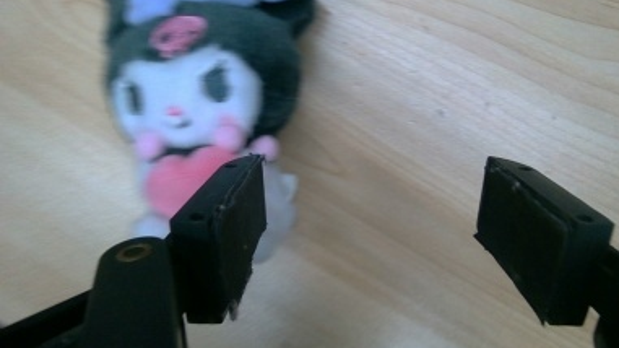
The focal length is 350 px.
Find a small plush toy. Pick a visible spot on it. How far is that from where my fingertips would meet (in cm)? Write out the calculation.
Where the fingertips would meet: at (371, 187), depth ≈ 11.2 cm
Small plush toy: at (202, 73), depth ≈ 11.6 cm
Forward = object depth - fingertip depth = 11.6 - 11.2 = 0.4 cm
Right of the fingertips ≈ -5.5 cm
Down from the fingertips ≈ -3.7 cm
Straight-line distance = √(forward² + right² + down²) = √(0.4² + (-5.5)² + (-3.7)²) = 6.6 cm
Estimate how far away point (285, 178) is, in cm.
16.0
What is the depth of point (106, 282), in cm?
5.7
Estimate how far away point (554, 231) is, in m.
0.07
